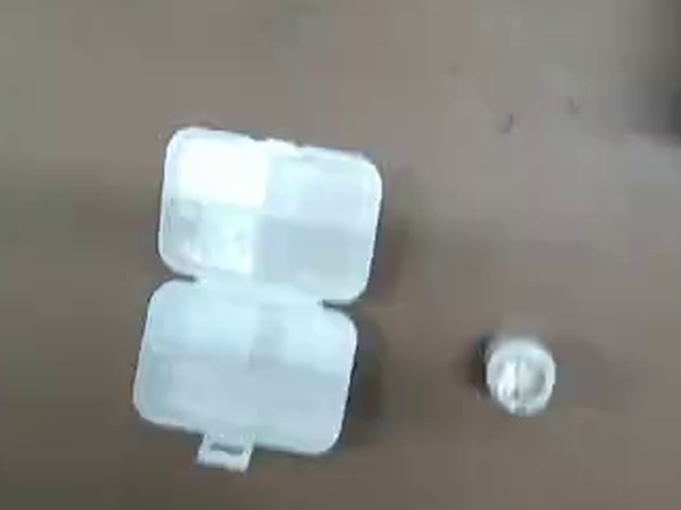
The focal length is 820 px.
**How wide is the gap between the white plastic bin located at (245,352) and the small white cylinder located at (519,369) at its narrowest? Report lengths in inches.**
Approx. 2.6 inches

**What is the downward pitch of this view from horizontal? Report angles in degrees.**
Approx. 81°

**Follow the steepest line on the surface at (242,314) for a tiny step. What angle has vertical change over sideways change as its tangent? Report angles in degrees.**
Approx. 1°

